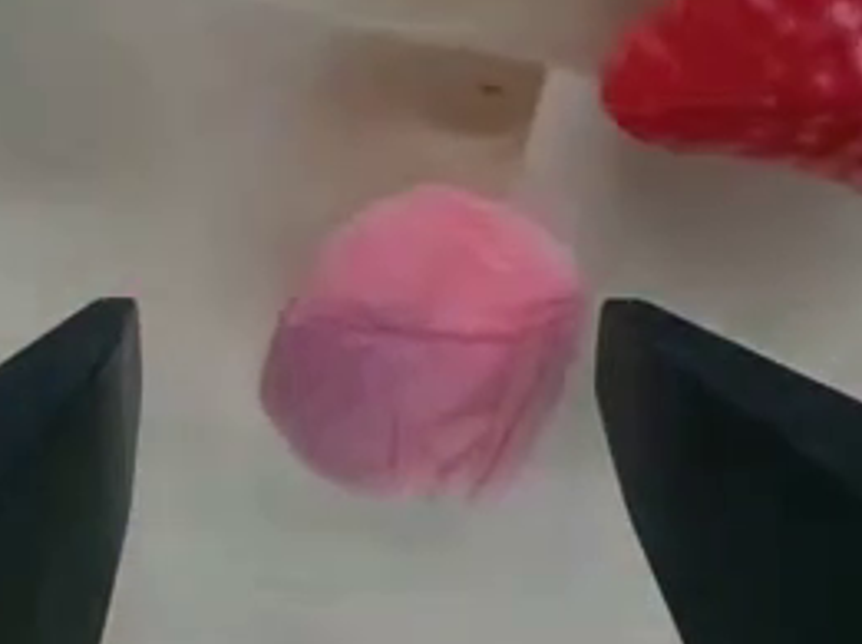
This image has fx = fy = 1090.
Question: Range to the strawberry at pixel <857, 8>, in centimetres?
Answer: about 8.5 centimetres

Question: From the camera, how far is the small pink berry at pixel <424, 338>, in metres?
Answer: about 0.101 metres

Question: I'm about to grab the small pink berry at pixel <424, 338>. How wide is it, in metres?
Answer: about 0.027 metres

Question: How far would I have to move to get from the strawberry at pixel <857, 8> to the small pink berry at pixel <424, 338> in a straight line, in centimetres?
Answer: about 4.6 centimetres

